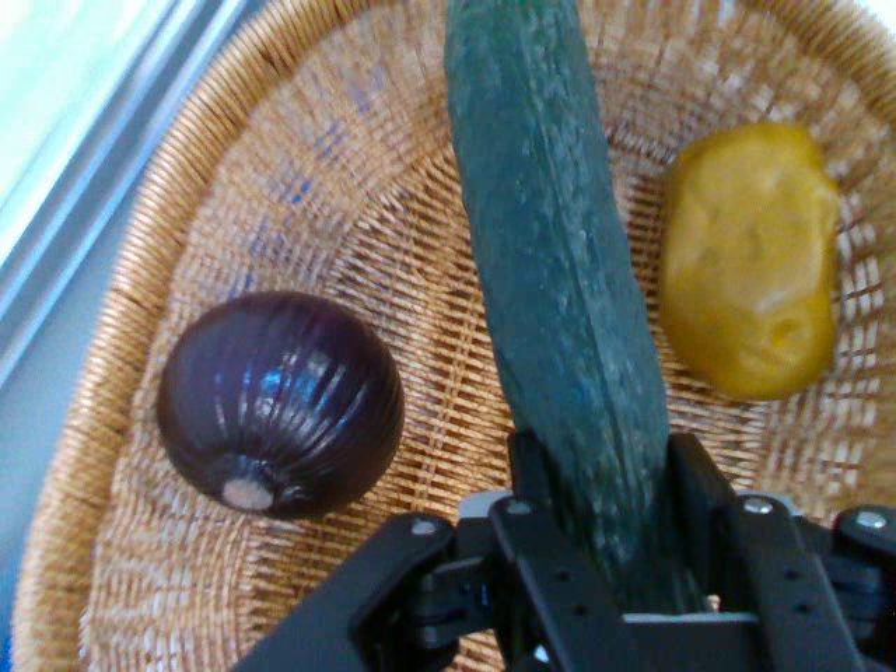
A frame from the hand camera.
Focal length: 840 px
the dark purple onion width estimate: 7.7 cm.
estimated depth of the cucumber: 16.8 cm.
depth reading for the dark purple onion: 25.2 cm.
